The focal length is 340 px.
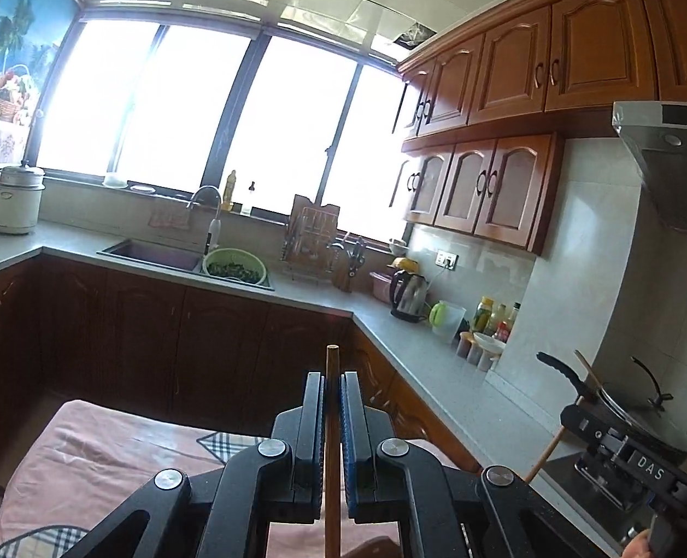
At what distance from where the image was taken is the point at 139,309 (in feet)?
3.56

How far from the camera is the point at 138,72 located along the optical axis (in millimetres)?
1464

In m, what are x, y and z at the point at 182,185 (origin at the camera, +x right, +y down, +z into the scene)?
(-0.862, -0.513, 1.666)

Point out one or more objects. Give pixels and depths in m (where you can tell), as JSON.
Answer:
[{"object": "green colander", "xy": [236, 265], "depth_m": 1.488}, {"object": "wok", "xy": [623, 409]}, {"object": "sink", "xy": [153, 253]}, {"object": "grey counter", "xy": [437, 349]}, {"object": "kettle", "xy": [408, 294]}, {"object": "wooden chopstick", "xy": [332, 497]}]

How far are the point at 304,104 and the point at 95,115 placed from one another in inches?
49.15

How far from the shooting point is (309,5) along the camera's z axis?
1.37m

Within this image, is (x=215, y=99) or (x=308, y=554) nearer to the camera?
(x=308, y=554)

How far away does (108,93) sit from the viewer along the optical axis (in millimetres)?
1441

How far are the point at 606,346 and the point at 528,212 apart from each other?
0.53 meters

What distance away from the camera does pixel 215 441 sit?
0.48m

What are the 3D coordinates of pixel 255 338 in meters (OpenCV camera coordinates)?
(-0.313, 0.211, 1.189)

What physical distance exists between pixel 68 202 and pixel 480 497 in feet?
6.88

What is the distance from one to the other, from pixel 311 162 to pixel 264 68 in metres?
0.64

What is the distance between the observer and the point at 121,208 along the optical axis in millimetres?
1494

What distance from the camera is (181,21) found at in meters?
1.41

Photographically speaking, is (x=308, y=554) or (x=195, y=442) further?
(x=195, y=442)

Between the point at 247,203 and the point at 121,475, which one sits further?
the point at 247,203

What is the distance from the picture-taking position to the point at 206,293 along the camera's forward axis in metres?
1.13
